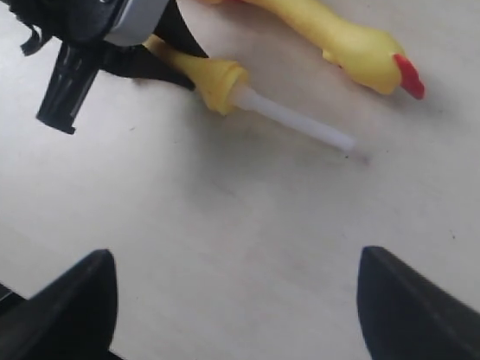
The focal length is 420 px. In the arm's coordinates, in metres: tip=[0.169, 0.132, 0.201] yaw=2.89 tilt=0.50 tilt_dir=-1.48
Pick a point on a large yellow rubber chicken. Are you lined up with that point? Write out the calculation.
Large yellow rubber chicken: pixel (372, 57)
Spot straight below the gripper: (279, 237)
Gap right in the picture ≈ 0.062 m
Gap up in the picture ≈ 0.122 m
Picture right, in the arm's axes = (cos(yaw), sin(yaw)) = (cos(2.89), sin(2.89)) = (-0.969, 0.249)
Picture up, in the arm's axes = (-sin(yaw), cos(yaw)) = (-0.249, -0.969)
Move = gap right * picture right + gap up * picture up = 0.062 * (-0.969, 0.249) + 0.122 * (-0.249, -0.969) = (-0.090, -0.103) m
New position = tip + move = (0.169, 0.132) + (-0.090, -0.103) = (0.079, 0.029) m
Distance to move = sqrt((-0.090)^2 + (-0.103)^2) = 0.137 m
Lined up (within 0.02 m)? 0.137 >= 0.02, so no
